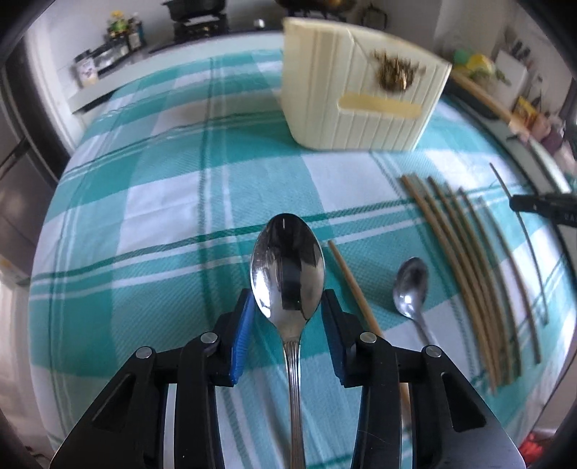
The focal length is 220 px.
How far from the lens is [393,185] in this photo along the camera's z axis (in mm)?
199

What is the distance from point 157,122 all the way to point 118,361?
29.9 cm

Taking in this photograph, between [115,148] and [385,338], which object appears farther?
[115,148]

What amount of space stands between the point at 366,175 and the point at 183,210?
17.2 centimetres

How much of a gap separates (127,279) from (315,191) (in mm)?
172

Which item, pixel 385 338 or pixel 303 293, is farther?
pixel 385 338

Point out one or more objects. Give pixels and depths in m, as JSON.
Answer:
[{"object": "checked bench", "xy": [144, 217], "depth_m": 0.167}, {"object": "large spoon", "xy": [287, 267], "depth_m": 0.108}]

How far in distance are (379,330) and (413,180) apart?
0.161m

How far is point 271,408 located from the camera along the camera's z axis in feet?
0.344

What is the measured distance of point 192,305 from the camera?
0.135 meters

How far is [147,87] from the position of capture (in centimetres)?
33.4

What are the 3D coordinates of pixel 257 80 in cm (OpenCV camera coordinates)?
(-5.2, -27.9, 31.8)

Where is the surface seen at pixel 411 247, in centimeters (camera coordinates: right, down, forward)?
(10.4, 0.7, 16.5)

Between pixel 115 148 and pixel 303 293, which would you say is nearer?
pixel 303 293

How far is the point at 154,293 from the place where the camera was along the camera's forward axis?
136 millimetres

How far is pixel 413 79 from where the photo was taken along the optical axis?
0.463ft

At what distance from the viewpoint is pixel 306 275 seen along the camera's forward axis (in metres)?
0.107

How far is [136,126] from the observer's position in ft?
0.809
